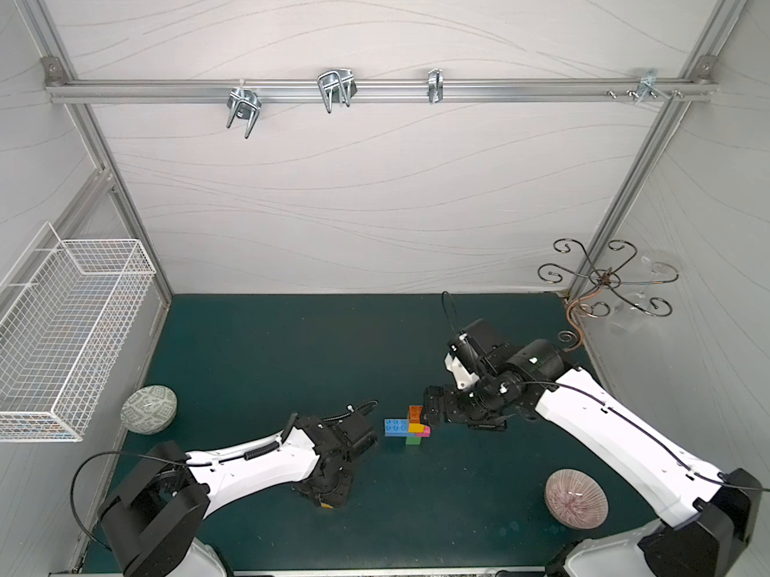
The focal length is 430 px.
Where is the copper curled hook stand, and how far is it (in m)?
(613, 275), 0.829 m
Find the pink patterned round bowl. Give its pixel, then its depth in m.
(574, 498), 0.850 m
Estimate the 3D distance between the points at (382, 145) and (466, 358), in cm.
55.3
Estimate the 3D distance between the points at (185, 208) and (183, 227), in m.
0.068
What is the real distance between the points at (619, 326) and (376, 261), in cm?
61.3
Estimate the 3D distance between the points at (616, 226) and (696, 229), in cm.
23.9
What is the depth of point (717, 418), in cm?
78.2
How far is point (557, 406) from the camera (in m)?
0.498
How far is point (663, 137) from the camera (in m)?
0.896
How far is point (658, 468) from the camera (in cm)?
43.8
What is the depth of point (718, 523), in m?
0.398
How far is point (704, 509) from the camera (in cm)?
41.2
